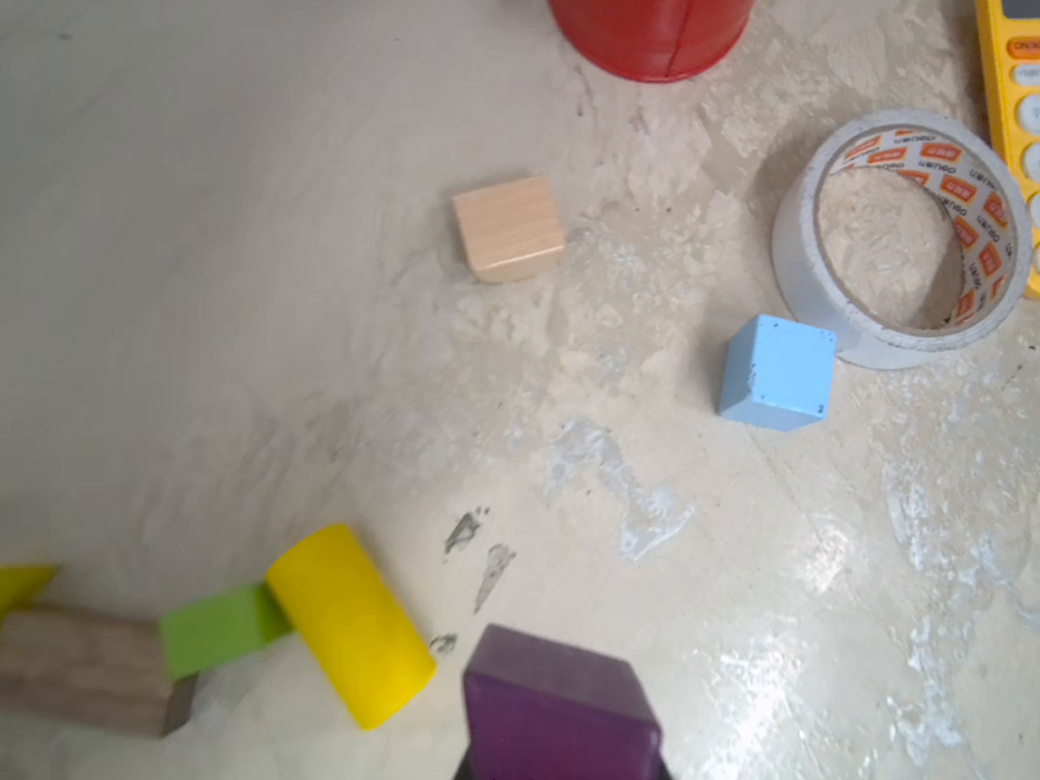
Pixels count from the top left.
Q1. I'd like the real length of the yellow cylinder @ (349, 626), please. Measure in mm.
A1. 57 mm

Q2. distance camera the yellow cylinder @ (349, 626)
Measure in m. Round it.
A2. 0.17 m

